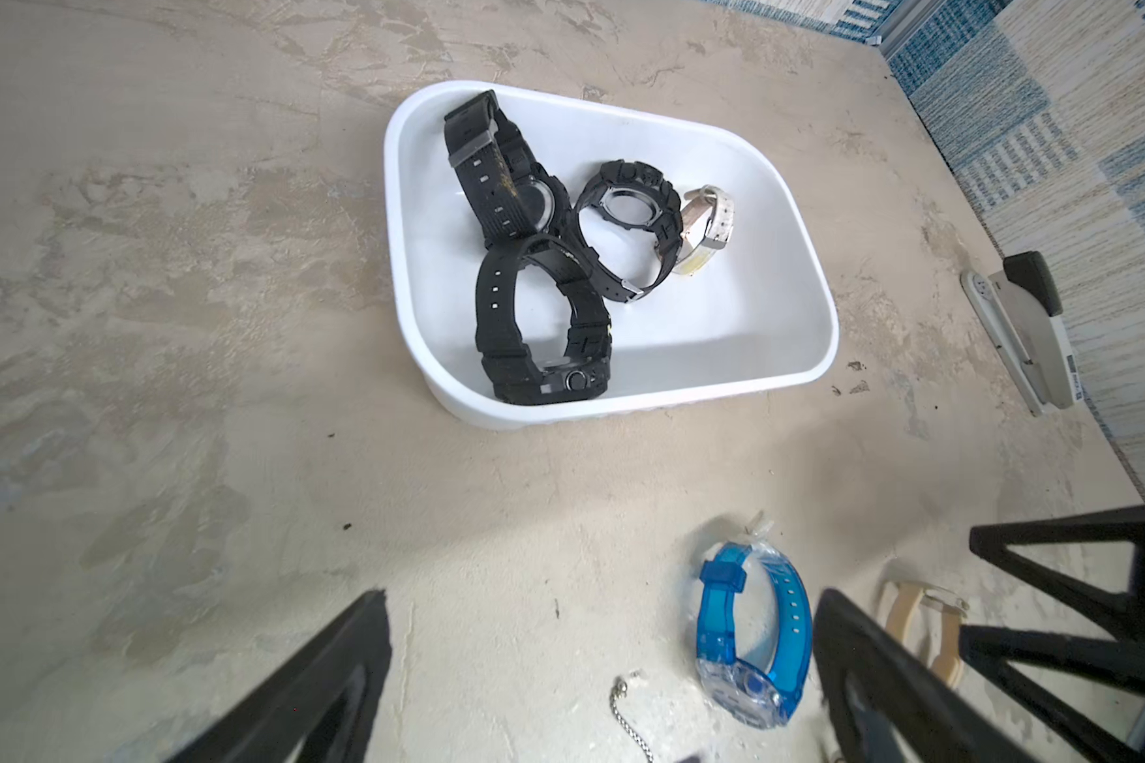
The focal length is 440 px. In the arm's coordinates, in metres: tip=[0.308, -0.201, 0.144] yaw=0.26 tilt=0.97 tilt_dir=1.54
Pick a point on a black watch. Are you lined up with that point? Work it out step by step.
Black watch: pixel (570, 378)
Where the gripper would land if lowered vertically: (497, 595)
Offset right in the picture ~ 0.013 m
Offset up in the picture ~ 0.079 m
Picture right, in the arm's axes = (cos(yaw), sin(yaw)) = (cos(0.26), sin(0.26)) = (0.966, 0.257)
Picture up, in the arm's axes = (-sin(yaw), cos(yaw)) = (-0.257, 0.966)
Move = offset right * picture right + offset up * picture up = 0.013 * (0.966, 0.257) + 0.079 * (-0.257, 0.966) = (-0.008, 0.080) m
Target = tip + move = (0.308, -0.201) + (-0.008, 0.080) = (0.300, -0.121) m
Distance to move = sqrt((-0.008)**2 + 0.080**2) = 0.080 m
Lined up (within 0.02 m)? 0.080 >= 0.02, so no
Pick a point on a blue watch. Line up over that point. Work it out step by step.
Blue watch: pixel (757, 696)
Where the gripper would land if lowered vertically: (497, 595)
Offset right in the picture ~ 0.113 m
Offset up in the picture ~ -0.039 m
Picture right, in the arm's axes = (cos(yaw), sin(yaw)) = (cos(0.26), sin(0.26)) = (0.966, 0.257)
Picture up, in the arm's axes = (-sin(yaw), cos(yaw)) = (-0.257, 0.966)
Move = offset right * picture right + offset up * picture up = 0.113 * (0.966, 0.257) + (-0.039) * (-0.257, 0.966) = (0.119, -0.009) m
Target = tip + move = (0.308, -0.201) + (0.119, -0.009) = (0.427, -0.210) m
Distance to move = sqrt(0.119**2 + (-0.009)**2) = 0.119 m
Lined up before moving (within 0.02 m)? 0.119 >= 0.02, so no
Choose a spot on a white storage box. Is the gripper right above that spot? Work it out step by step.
White storage box: pixel (736, 329)
Where the gripper would land if lowered vertically: (497, 595)
Offset right in the picture ~ 0.153 m
Offset up in the picture ~ 0.157 m
Picture right, in the arm's axes = (cos(yaw), sin(yaw)) = (cos(0.26), sin(0.26)) = (0.966, 0.257)
Picture up, in the arm's axes = (-sin(yaw), cos(yaw)) = (-0.257, 0.966)
Move = offset right * picture right + offset up * picture up = 0.153 * (0.966, 0.257) + 0.157 * (-0.257, 0.966) = (0.107, 0.191) m
Target = tip + move = (0.308, -0.201) + (0.107, 0.191) = (0.415, -0.010) m
Distance to move = sqrt(0.107**2 + 0.191**2) = 0.219 m
Lined up (within 0.02 m)? 0.219 >= 0.02, so no
